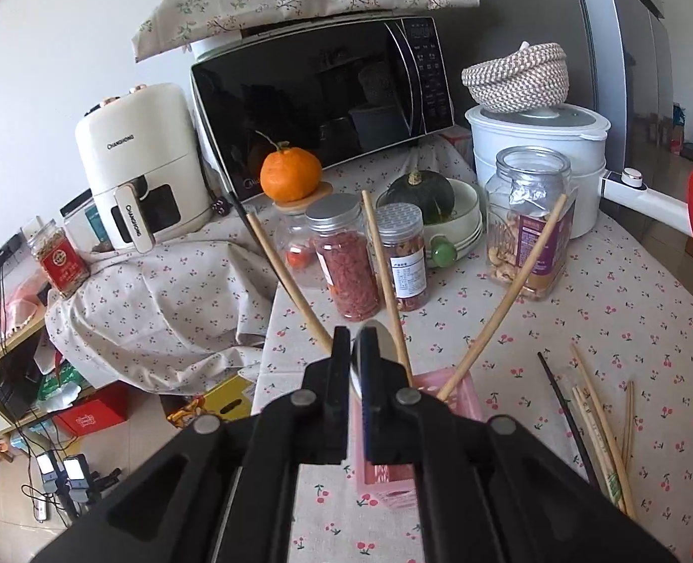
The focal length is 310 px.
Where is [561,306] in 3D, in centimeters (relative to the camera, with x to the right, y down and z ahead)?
(25.6, 3.5, 30.4)

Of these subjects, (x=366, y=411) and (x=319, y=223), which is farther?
(x=319, y=223)

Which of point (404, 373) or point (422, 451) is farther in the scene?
point (404, 373)

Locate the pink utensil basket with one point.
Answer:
(448,396)

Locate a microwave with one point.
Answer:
[328,100]

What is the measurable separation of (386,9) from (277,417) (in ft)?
1.883

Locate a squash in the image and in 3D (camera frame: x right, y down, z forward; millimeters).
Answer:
(428, 205), at (107, -97, 382)

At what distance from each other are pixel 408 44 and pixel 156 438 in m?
1.059

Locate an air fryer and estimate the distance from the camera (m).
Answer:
[137, 165], 0.403 m

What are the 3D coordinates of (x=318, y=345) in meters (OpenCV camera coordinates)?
(-0.033, 0.076, 0.360)

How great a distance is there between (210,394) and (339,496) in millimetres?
437

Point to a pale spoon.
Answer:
(387,348)

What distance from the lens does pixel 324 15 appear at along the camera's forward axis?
348 mm

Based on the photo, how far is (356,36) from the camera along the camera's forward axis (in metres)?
0.387

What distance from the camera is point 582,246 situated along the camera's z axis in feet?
1.183

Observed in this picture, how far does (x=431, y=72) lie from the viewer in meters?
0.465

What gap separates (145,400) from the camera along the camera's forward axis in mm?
732

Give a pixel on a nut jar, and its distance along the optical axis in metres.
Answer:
[531,221], 0.268 metres

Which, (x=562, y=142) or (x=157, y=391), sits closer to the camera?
(x=562, y=142)

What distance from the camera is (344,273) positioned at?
33.2 cm

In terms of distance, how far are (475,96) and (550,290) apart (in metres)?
0.292

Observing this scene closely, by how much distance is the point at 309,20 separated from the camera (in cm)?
35.0

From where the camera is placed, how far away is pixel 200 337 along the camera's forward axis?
54.4 cm
